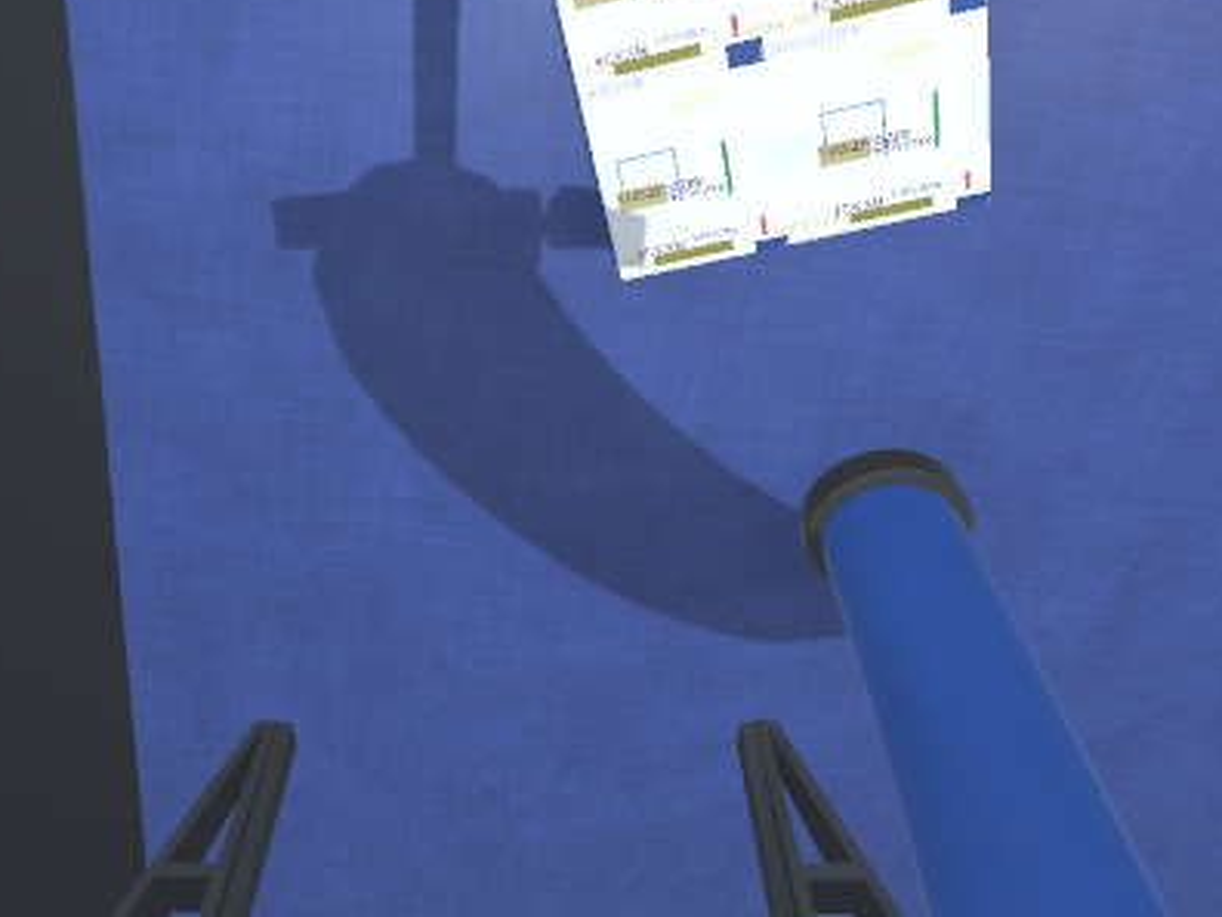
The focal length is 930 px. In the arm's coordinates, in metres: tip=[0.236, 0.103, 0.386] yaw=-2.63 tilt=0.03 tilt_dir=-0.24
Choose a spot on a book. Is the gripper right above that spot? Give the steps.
Book: at (769, 16)
Where the gripper would land: (557, 112)
Gap right in the image ≈ 0.084 m
Gap up in the image ≈ 0.046 m
Image right, in the arm's axes = (cos(yaw), sin(yaw)) = (cos(-2.63), sin(-2.63)) = (-0.872, -0.490)
Image up, in the arm's axes = (-sin(yaw), cos(yaw)) = (0.490, -0.872)
Move = gap right × image right + gap up × image up = 0.084 × (-0.872, -0.490) + 0.046 × (0.490, -0.872) = (-0.051, -0.081) m
New position = tip + move = (0.236, 0.103) + (-0.051, -0.081) = (0.185, 0.022) m
Distance to move = √((-0.051)² + (-0.081)²) = 0.096 m
Lined up (within 0.02 m)? 0.096 ≥ 0.02, so no
